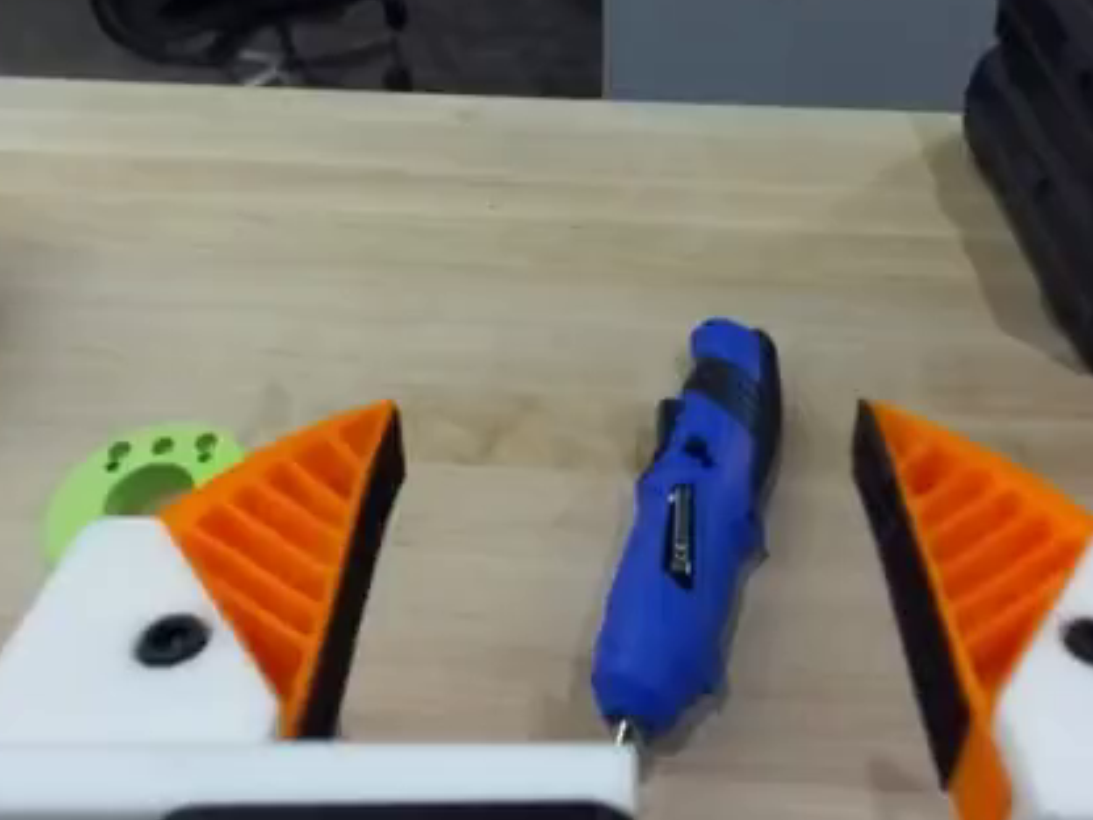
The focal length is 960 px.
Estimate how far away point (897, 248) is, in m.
0.562
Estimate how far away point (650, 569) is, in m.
0.373
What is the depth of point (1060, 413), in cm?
48.0
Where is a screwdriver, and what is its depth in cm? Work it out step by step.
Position in the image: (702, 484)
Edge pixels: (633, 520), (760, 553)
Apparent size = √((760 − 633)² + (553 − 520)²) = 131 px
True size ≈ 5.7 cm
Depth = focal length × true size ÷ apparent size = 960 × 5.7 ÷ 131 = 41.8 cm
